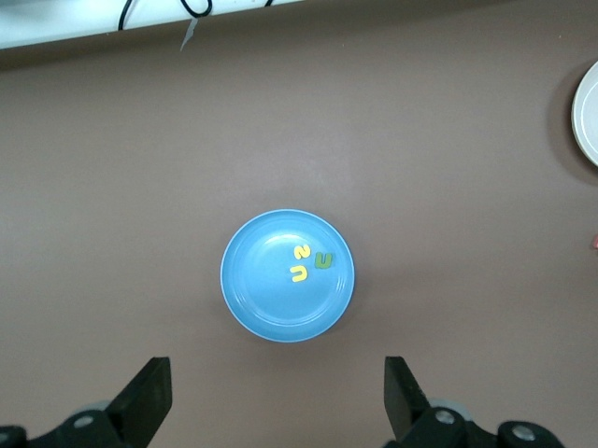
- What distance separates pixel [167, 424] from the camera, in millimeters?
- It's about 565 millimeters away.
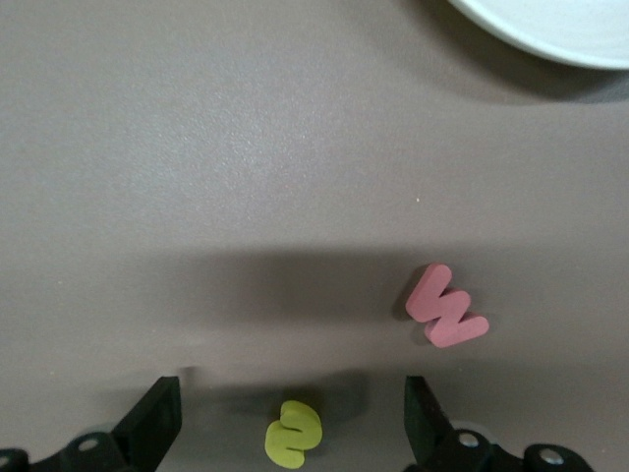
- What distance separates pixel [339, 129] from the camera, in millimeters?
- It's about 155 millimeters away.
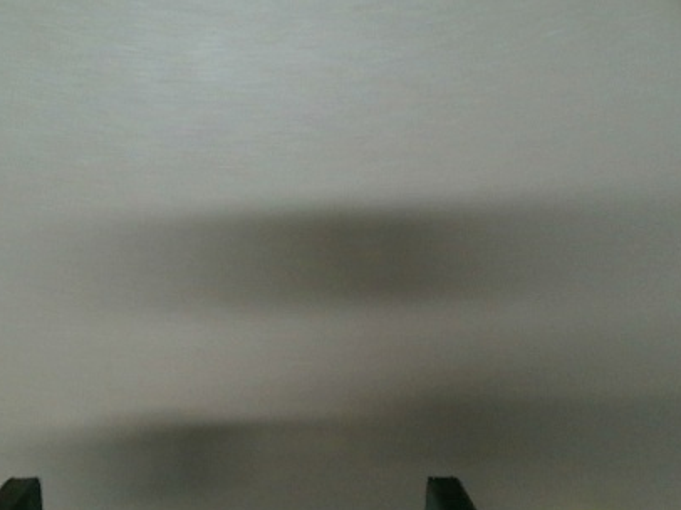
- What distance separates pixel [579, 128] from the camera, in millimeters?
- It's about 199 millimeters away.
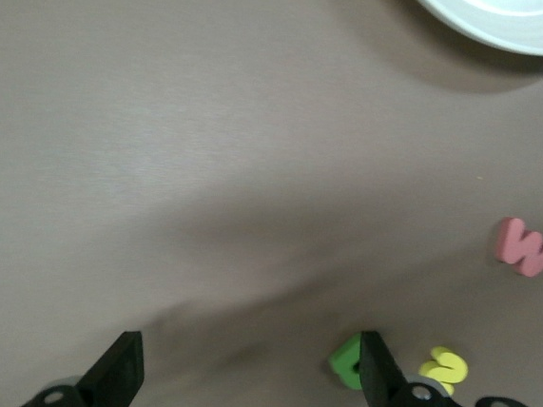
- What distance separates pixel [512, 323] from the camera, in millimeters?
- It's about 213 millimeters away.
